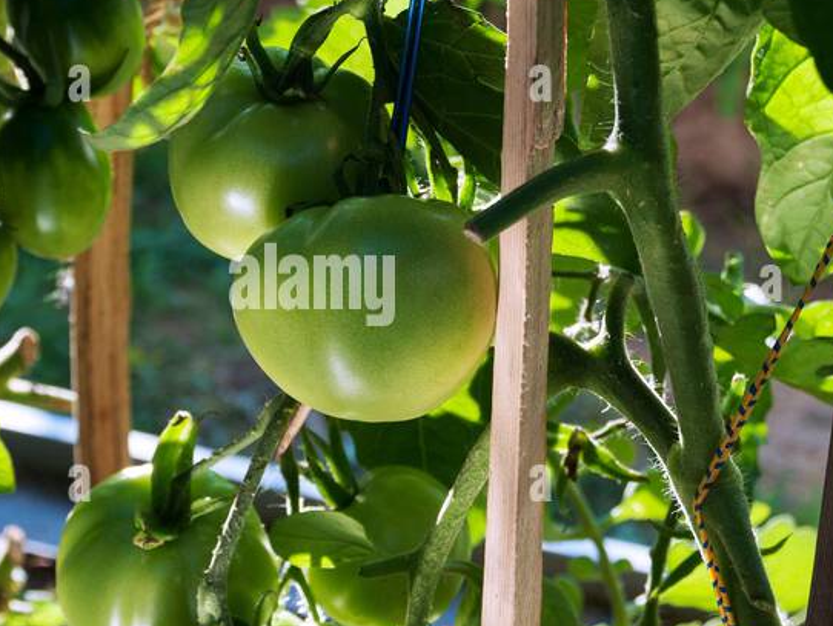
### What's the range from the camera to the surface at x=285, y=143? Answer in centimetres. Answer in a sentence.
The depth of the surface at x=285, y=143 is 94.5 cm.

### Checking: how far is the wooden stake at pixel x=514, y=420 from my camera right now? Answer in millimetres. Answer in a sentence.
The depth of the wooden stake at pixel x=514, y=420 is 919 mm.

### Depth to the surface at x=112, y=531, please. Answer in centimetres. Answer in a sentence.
Along the camera's viewing axis, the surface at x=112, y=531 is 103.9 cm out.

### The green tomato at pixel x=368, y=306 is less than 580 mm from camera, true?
no

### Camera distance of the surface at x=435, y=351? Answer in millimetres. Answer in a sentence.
The surface at x=435, y=351 is at a depth of 890 mm.

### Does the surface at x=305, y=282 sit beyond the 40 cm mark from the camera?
yes

